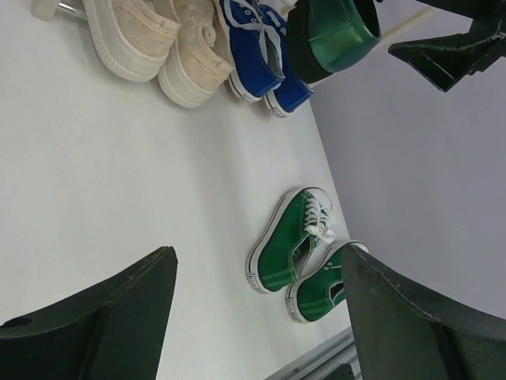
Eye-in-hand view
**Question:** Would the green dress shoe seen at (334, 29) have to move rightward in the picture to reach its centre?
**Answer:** No.

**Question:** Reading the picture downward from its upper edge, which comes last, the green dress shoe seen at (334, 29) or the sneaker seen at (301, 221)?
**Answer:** The sneaker.

